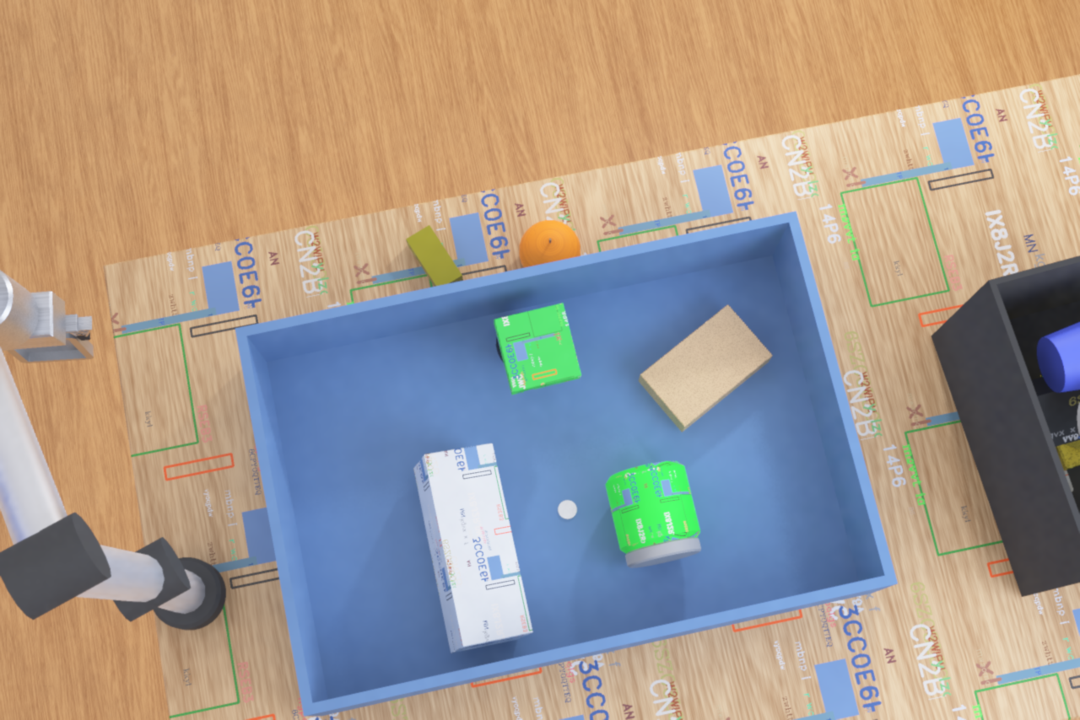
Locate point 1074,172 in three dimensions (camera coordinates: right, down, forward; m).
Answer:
(0.613, -0.215, 1.718)

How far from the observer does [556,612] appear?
5.244 ft

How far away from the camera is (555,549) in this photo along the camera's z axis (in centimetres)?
161.4

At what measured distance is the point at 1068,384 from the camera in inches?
57.52

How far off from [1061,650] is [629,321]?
0.581 metres

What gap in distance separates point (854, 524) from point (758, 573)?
11.6cm

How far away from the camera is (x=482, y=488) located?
155.9 centimetres

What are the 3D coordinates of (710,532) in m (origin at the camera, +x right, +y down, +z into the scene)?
(0.185, 0.186, 1.618)

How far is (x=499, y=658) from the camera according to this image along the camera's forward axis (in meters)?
1.587

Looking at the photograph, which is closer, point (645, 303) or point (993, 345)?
point (993, 345)

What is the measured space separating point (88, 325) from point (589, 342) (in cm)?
53.5

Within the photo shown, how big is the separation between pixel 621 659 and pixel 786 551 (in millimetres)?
213

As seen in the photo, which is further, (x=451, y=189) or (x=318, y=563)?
(x=451, y=189)

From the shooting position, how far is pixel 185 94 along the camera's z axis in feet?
8.476

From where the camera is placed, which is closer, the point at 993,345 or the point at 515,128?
the point at 993,345

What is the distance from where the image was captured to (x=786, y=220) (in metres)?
1.578

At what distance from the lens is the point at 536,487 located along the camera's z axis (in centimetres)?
162.9
